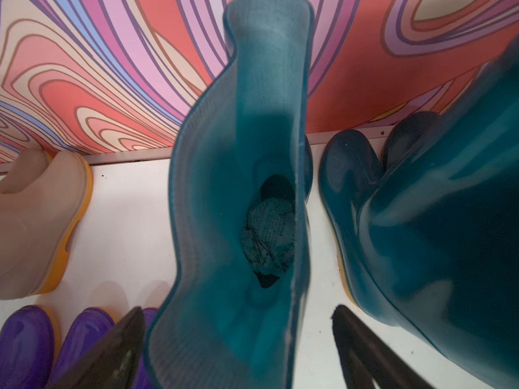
* **forward gap from the fingertips along the gripper's pointing direction to the purple boot at (23, 354):** 113 millimeters.
* **the beige rain boot at (3, 234) distance from fingertips:** 383 millimeters.
* **jaw alignment to the purple boot at (23, 354):** Left: 305 millimeters, down: 235 millimeters.
